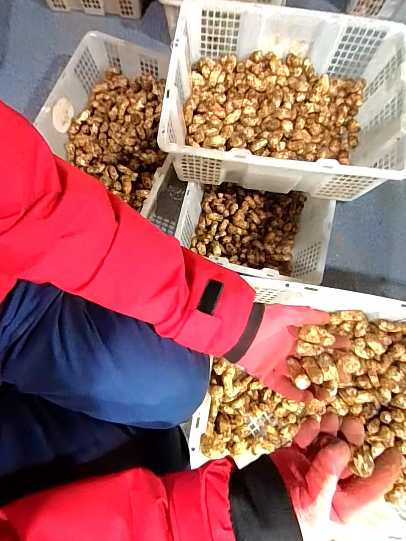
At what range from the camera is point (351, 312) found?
1.857 feet

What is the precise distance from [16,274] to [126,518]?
0.234 m

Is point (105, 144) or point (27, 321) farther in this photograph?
point (105, 144)

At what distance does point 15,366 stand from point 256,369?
0.938 feet

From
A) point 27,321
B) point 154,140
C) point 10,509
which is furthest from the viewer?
point 154,140

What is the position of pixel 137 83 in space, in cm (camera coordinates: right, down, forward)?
(-18.1, -51.4, 83.0)

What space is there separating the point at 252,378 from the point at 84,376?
37.3cm

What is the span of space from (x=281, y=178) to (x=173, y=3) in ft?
2.103

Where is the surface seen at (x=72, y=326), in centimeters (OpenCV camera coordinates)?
(-14.9, 6.3, 34.2)

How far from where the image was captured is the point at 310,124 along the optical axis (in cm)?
70.3

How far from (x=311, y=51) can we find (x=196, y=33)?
0.264m

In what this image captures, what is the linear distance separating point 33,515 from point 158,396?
5.52 inches

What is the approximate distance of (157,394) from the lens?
324 mm

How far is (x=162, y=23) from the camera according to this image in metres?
0.931

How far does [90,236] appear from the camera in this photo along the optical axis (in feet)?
0.925

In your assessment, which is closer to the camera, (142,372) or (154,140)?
(142,372)

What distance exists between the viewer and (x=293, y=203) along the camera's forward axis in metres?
0.863

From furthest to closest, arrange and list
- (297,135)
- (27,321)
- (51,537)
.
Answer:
1. (297,135)
2. (27,321)
3. (51,537)

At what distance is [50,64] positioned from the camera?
95.2cm

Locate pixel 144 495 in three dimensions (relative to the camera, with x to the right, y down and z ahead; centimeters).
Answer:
(-5.2, 19.9, 26.6)

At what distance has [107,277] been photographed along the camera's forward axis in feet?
1.015

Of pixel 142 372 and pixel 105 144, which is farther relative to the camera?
pixel 105 144

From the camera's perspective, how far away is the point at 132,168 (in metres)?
0.789
